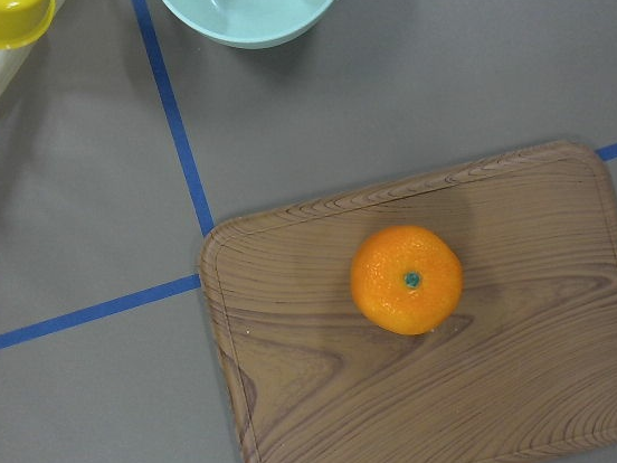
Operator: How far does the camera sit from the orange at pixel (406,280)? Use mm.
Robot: About 318 millimeters.
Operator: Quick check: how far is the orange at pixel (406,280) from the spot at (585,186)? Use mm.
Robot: Approximately 162 millimeters.
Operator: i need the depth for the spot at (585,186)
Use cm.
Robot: I'd say 37.3 centimeters.
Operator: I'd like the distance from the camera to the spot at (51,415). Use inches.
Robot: Close to 14.9 inches.
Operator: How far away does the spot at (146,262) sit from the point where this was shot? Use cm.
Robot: Somewhere near 38.2 centimeters.
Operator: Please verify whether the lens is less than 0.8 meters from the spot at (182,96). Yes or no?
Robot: Yes.
